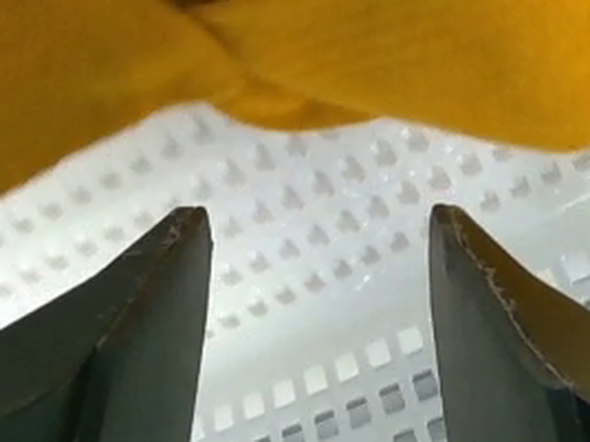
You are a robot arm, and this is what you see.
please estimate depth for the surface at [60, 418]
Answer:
Approximately 7.2 centimeters.
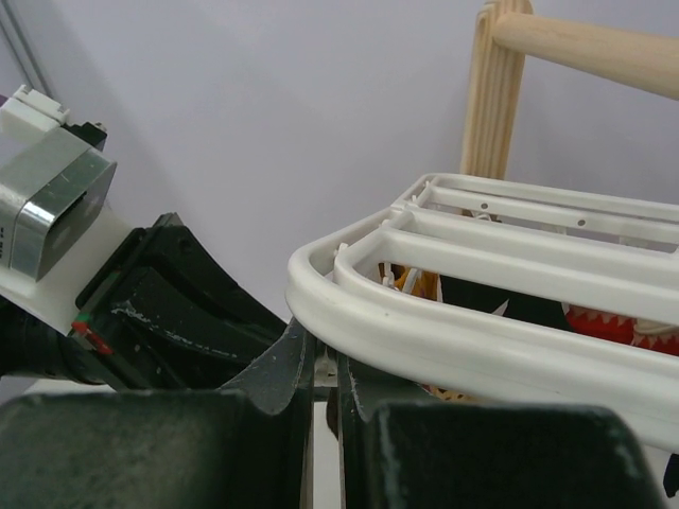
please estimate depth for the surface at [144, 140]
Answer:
Approximately 75.3 centimeters.
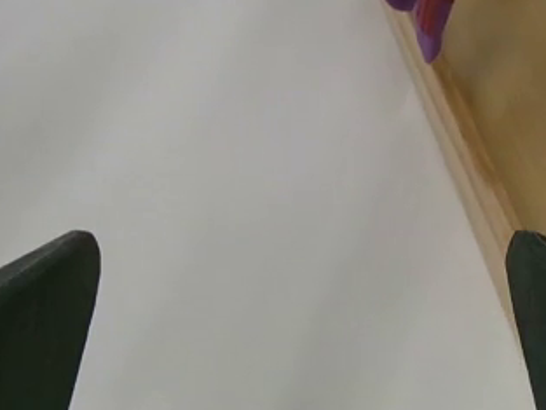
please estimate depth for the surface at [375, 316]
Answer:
Approximately 46.8 centimeters.
